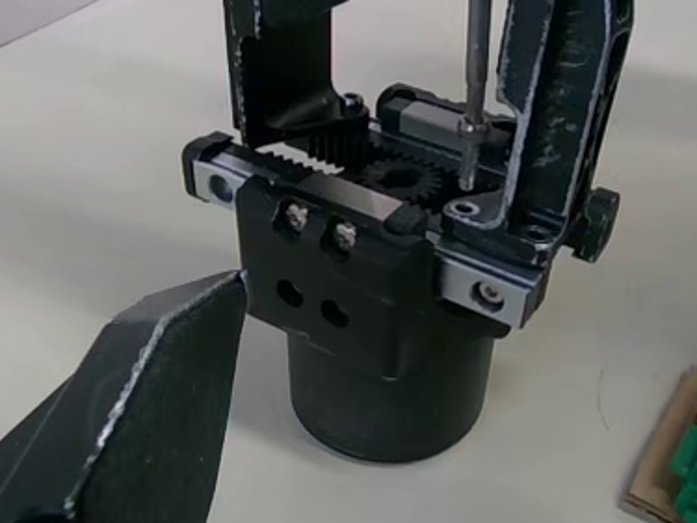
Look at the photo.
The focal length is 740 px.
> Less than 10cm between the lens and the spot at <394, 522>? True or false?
false
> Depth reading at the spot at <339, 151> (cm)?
16.0cm
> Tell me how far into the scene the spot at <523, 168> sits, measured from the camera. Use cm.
11.6cm
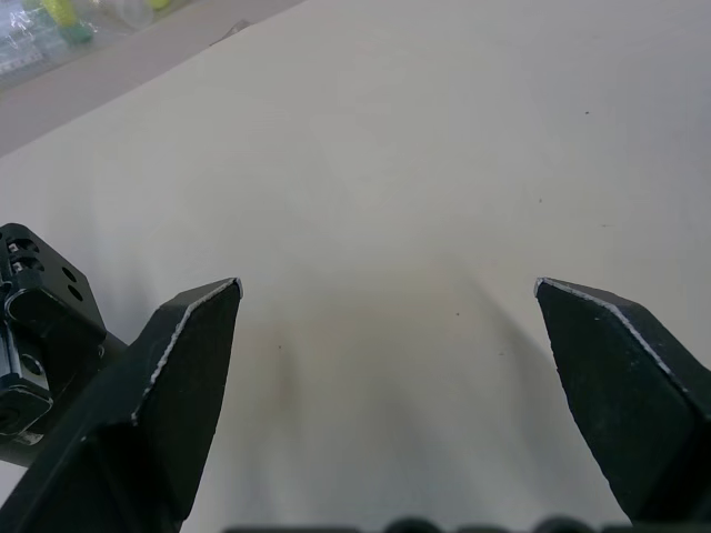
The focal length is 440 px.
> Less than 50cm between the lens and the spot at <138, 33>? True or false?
true
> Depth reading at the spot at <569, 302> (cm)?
8.8cm
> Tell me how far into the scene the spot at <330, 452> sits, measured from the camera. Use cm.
12.4cm
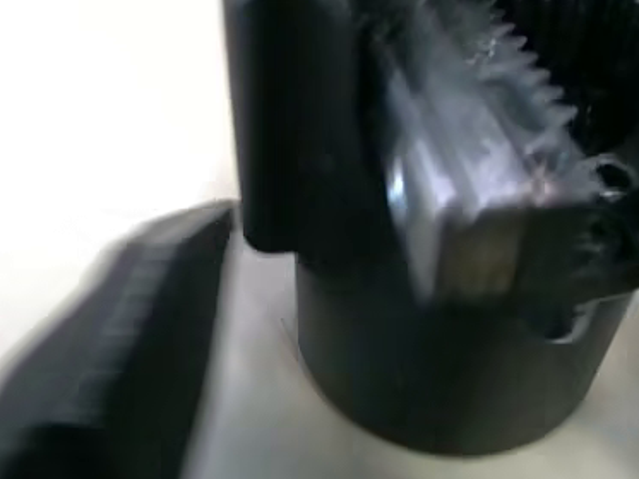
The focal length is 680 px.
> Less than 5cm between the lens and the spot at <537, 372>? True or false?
false
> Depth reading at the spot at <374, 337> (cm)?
8.2cm
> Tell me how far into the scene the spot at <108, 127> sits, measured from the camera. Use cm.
13.3cm
